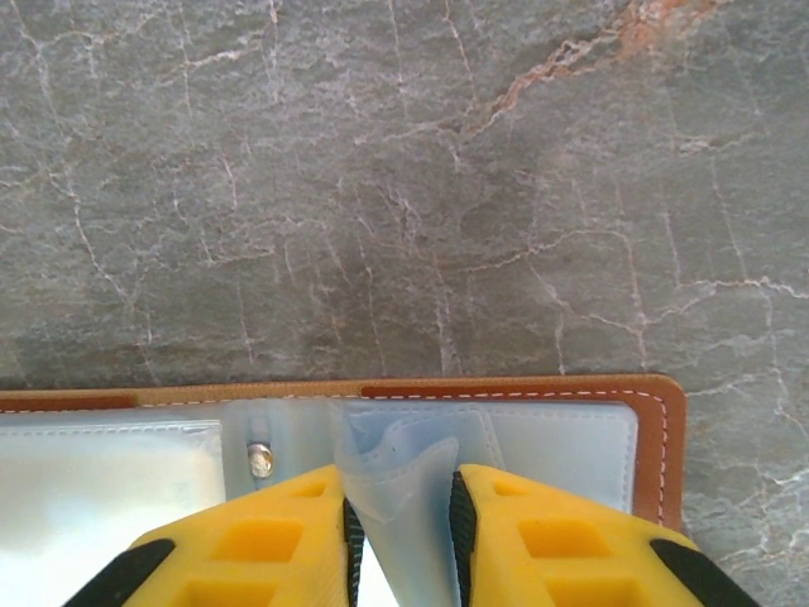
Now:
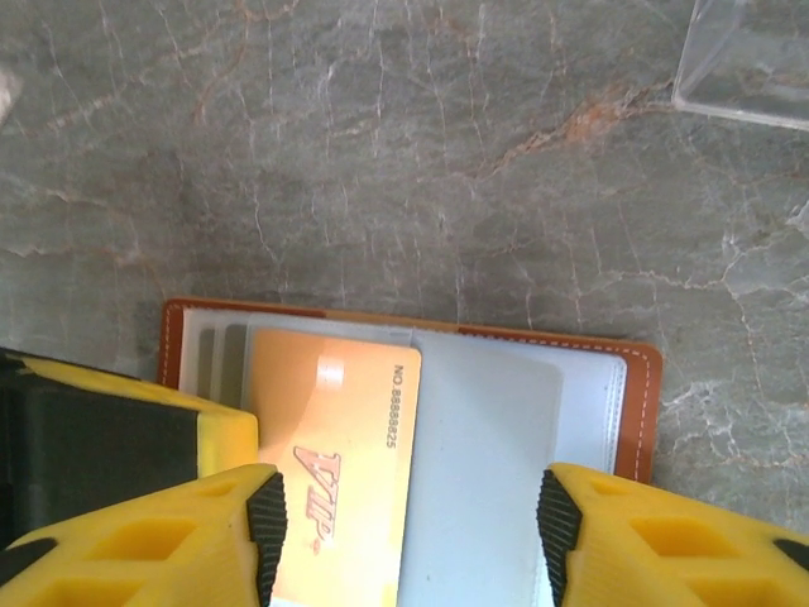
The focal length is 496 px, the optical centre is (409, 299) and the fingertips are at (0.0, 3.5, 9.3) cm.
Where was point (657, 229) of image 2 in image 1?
[778, 206]
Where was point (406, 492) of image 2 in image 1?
out of view
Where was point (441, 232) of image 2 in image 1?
[406, 230]
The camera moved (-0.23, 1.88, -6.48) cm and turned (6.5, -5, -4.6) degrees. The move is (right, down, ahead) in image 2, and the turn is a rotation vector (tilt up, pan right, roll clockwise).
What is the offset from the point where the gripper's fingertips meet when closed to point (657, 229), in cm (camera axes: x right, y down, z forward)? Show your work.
Same point in image 1: (778, 206)
Lens distortion: small
With the camera's turn undone = (778, 206) rotated by (-6.5, 5, 4.6) degrees = (850, 292)
Disparity in x = 850 − 657 = 193 px
Pixels from centre = 850 − 409 = 441 px
Depth = (focal length × move right − pixels from centre × move ahead) / disparity = (496 × (-0.23) − 441 × (-6.48)) / 193 = (-114.08 − (-2857.68)) / 193 = 2743.6 / 193 = 14.2 cm
Right of the camera = (x − centre x) × depth / focal length = (657 − 409) × 14.2 / 496 = 7.1 cm
Down from the camera = (y − centre y) × depth / focal length = (229 − 299) × 14.2 / 496 = -2.0 cm
From the fingertips = (right, down, depth) − fingertips = (7.1, -2.0, 14.2) − (0.0, 3.5, 9.3) = (7.1, -5.5, 4.9) cm
Between the fingers? no
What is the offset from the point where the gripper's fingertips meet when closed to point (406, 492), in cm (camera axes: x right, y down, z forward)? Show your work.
Same point in image 1: out of view, so can't triangulate
Depth ≈ 14.9 cm
Right of the camera = (x − centre x) × depth / focal length = (406 − 409) × 14.9 / 496 = -0.1 cm
Down from the camera = (y − centre y) × depth / focal length = (492 − 299) × 14.9 / 496 = 5.8 cm
From the fingertips = (right, down, depth) − fingertips = (-0.1, 5.8, 14.9) − (0.0, 3.5, 9.3) = (-0.1, 2.3, 5.6) cm
Between the fingers? no
